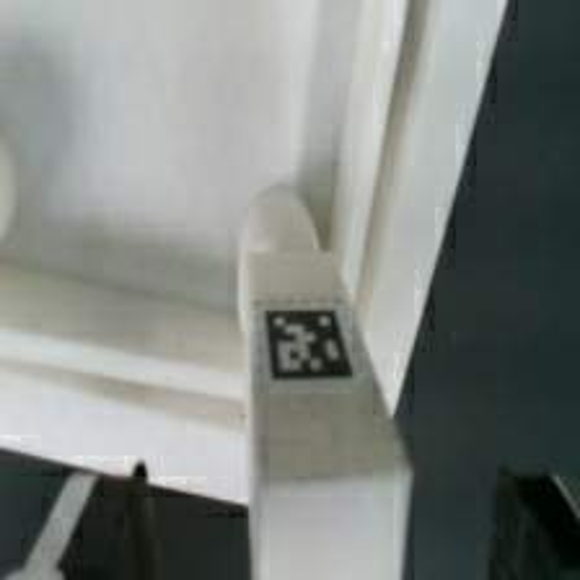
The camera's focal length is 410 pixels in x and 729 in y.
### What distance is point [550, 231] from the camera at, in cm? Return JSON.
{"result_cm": 18.7}

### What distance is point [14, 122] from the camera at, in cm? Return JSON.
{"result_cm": 14.7}

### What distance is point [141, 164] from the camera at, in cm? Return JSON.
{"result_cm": 15.7}

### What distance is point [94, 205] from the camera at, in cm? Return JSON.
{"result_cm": 15.9}

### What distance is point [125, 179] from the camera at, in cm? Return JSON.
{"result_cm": 15.7}

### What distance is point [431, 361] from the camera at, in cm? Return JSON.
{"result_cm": 19.9}

